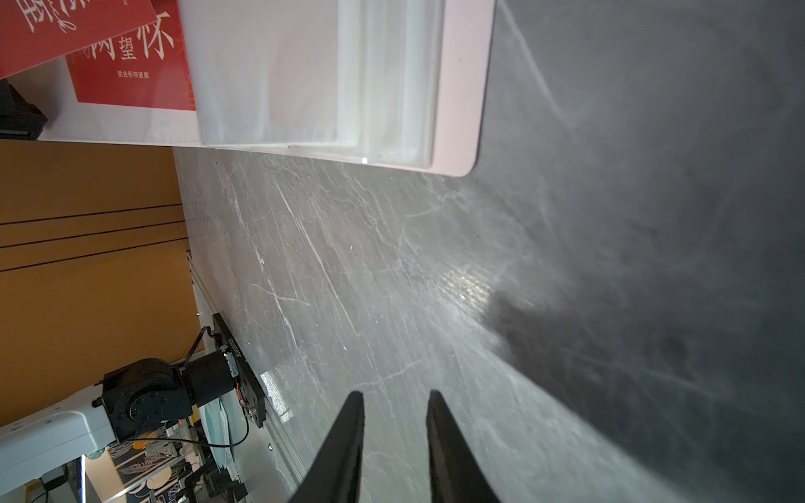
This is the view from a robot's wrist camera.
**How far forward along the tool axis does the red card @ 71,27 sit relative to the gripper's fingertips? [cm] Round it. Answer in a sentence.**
In the gripper's forward direction, the gap from the tips to the red card @ 71,27 measures 18 cm.

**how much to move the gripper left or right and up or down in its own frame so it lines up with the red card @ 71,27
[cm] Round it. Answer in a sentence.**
To center the red card @ 71,27 on the tool axis, the gripper moves 23 cm left and 13 cm up.

